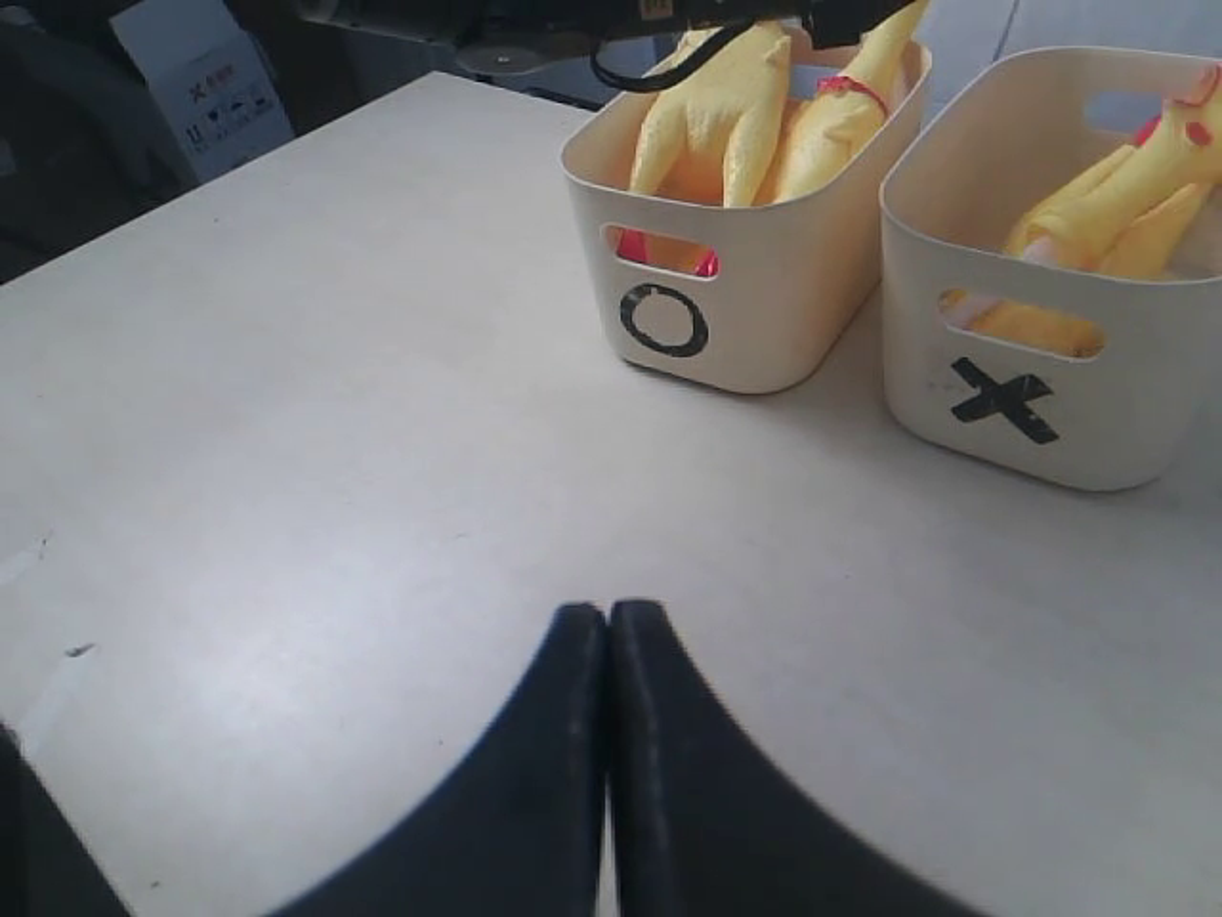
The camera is 40.0 cm above the work surface.
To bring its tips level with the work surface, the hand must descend 29.7 cm.
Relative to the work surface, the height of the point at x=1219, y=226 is 8.1 cm.
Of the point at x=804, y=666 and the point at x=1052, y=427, the point at x=804, y=666 is lower.
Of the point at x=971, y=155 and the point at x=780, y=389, the point at x=780, y=389 is lower.
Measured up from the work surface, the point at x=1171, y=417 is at 5.4 cm.
